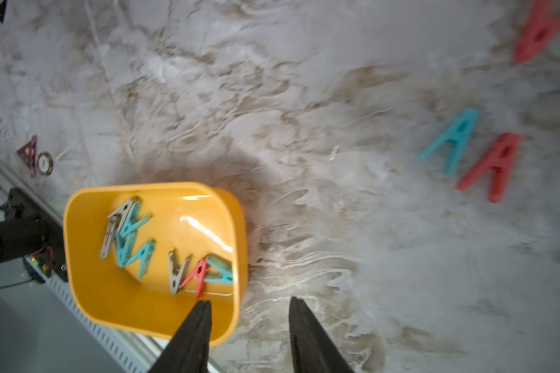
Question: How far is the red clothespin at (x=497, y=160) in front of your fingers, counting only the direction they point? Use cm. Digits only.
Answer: 11.1

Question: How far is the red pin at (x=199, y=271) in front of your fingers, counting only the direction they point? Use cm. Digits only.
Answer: 14.6

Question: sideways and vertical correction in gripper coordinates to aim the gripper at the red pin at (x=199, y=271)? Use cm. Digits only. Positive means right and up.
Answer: [-7.1, -13.1]

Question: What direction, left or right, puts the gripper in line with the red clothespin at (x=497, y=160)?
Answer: right

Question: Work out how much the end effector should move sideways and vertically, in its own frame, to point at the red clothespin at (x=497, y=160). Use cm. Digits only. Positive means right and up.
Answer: [20.8, 2.7]

